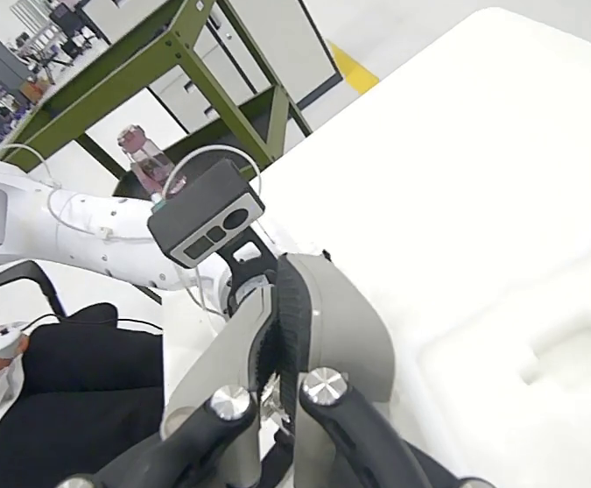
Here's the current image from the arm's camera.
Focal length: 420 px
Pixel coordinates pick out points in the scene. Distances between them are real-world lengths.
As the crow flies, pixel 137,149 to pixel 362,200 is 827 mm.
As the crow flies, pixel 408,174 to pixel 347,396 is 411 mm.
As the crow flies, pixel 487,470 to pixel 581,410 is 65 mm.
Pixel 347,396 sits 84 mm from the camera.
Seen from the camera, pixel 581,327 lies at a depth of 257 mm.
